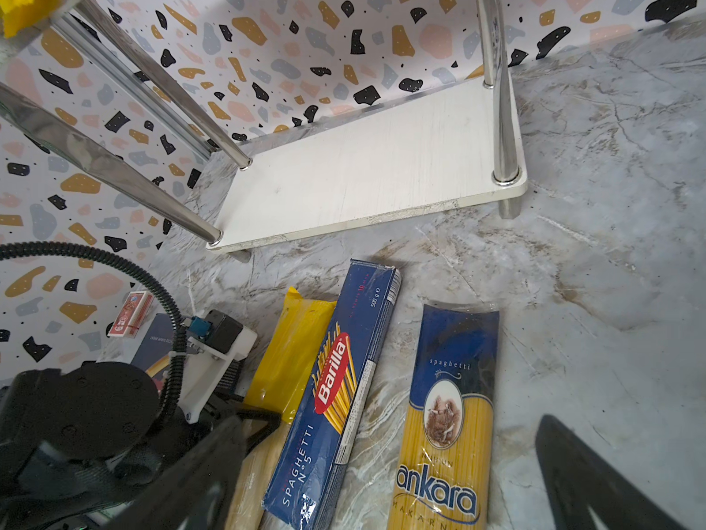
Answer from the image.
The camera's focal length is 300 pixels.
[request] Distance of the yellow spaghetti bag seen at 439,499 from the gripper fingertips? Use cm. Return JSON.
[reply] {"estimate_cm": 20.9}
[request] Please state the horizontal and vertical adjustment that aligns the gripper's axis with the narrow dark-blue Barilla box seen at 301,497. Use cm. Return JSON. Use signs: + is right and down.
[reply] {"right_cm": -8.6, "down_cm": 22.6}
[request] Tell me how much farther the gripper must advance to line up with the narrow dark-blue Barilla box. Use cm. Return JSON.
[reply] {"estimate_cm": 9.7}
